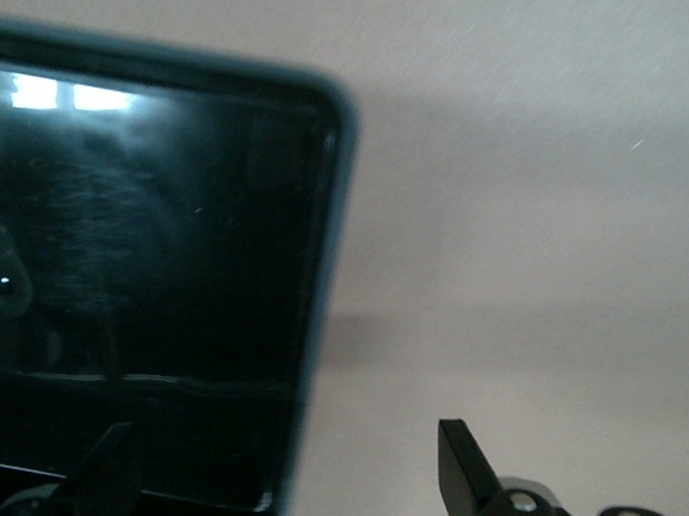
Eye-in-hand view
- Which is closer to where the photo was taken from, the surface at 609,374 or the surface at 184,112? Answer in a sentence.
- Depth-wise, of the surface at 609,374 and the surface at 184,112, the nearer is the surface at 184,112.
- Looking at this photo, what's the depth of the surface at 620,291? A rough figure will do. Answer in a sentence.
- From where the picture was taken, the surface at 620,291 is about 24 centimetres away.
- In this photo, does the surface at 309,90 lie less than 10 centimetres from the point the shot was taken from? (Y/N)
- N
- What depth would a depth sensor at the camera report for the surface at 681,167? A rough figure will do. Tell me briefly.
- The surface at 681,167 sits 23 centimetres from the camera.
